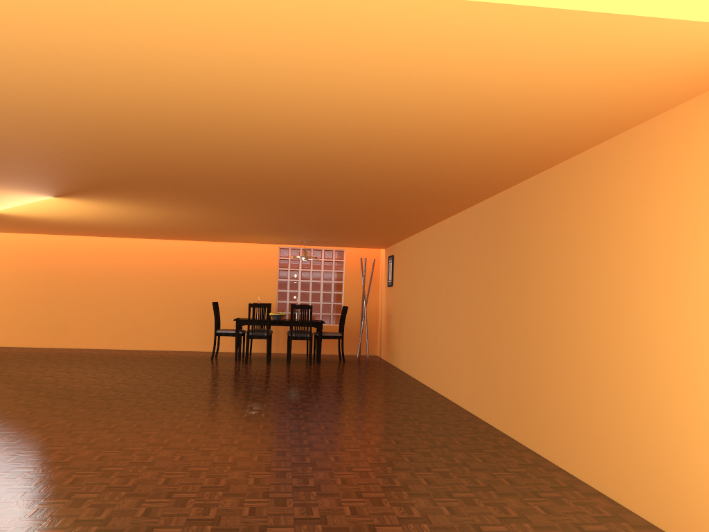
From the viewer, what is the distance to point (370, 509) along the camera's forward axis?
2.61 m

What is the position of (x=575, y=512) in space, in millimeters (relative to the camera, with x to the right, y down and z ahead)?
(955, 1066, 2659)

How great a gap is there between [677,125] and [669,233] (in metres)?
0.44

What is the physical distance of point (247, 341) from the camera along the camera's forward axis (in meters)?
8.23

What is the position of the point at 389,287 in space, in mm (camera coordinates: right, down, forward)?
(522, 315, 9160)

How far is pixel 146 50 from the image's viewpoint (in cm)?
210

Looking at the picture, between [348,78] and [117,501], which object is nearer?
[348,78]

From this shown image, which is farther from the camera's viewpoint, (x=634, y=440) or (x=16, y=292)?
(x=16, y=292)

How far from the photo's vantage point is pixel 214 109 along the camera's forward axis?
9.02ft

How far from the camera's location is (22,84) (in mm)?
2492

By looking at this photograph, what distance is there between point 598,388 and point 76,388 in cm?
454

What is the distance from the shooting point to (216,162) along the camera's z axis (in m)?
3.83

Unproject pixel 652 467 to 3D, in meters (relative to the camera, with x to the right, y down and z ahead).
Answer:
(1.24, 0.84, 2.56)

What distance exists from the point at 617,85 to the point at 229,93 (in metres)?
1.52

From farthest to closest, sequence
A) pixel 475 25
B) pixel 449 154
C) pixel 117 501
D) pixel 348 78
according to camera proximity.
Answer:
1. pixel 449 154
2. pixel 117 501
3. pixel 348 78
4. pixel 475 25

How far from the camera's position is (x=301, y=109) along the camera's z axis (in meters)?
2.70

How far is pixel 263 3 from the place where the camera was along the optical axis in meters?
1.74

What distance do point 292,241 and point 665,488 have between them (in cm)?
692

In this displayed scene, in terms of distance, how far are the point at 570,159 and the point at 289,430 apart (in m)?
2.46

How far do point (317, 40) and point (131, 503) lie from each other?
6.56ft

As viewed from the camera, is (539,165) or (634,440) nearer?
(634,440)

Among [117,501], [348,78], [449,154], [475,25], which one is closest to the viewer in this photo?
[475,25]

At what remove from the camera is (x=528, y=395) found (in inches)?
152
